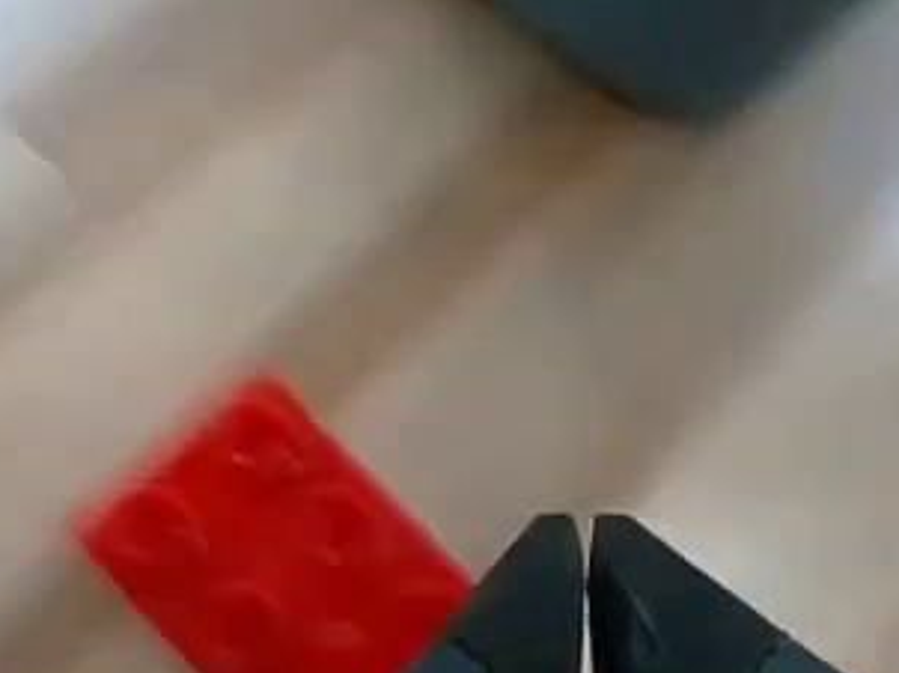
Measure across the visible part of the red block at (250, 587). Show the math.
Actual size ≈ 3.2 cm
Edges: (183, 653), (368, 475)
Size in pixels = √((368 - 183)² + (653 - 475)²) = 257 px
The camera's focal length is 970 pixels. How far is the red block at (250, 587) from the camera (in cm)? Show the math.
Depth = focal length · actual size / size in pixels = 970 · 3.2 / 257 = 12.1 cm
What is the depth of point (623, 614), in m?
0.084
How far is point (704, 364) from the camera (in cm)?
16.4
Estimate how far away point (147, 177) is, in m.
0.156
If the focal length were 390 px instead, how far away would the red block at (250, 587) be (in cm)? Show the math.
Depth = focal length · actual size / size in pixels = 390 · 3.2 / 257 = 4.9 cm
